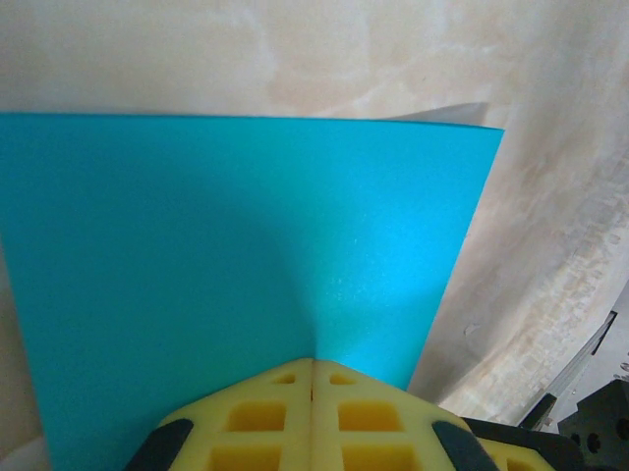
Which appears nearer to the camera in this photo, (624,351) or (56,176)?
(56,176)

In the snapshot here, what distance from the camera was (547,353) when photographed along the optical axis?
1.049 feet

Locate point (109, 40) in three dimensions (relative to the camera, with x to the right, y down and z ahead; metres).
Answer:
(-0.021, -0.021, 0.041)

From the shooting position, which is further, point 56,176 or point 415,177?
point 415,177

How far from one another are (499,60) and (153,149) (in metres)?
0.083

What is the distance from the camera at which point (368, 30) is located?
0.204 feet

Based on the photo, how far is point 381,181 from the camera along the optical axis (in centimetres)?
7.9

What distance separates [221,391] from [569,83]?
13.5 centimetres

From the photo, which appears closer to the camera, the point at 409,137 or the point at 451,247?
the point at 409,137

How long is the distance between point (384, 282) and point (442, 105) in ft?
0.141

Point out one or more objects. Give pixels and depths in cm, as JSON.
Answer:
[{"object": "paper", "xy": [216, 255], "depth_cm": 6.2}]

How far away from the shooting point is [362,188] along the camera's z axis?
7.6 cm

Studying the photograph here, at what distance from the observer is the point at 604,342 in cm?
57.7

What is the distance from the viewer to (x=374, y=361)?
0.113 meters

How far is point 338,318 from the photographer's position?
0.299 feet

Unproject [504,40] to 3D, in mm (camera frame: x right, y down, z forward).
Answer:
(45, -46, 88)

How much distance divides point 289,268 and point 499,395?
256 mm

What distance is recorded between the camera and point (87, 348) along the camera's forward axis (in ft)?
0.180
